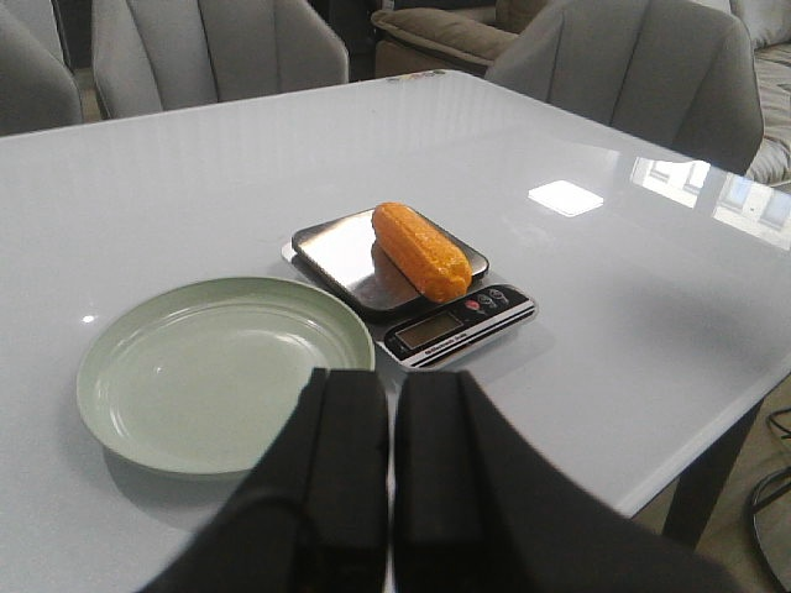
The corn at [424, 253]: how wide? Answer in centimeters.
Around 4.7 cm, I'd say.

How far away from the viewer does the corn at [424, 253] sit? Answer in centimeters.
The corn at [424, 253] sits about 47.4 cm away.

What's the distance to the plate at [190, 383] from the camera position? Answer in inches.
The plate at [190, 383] sits about 17.0 in away.

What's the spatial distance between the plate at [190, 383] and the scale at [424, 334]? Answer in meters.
My estimate is 0.175 m.

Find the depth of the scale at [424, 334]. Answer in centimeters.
Around 47.1 cm.

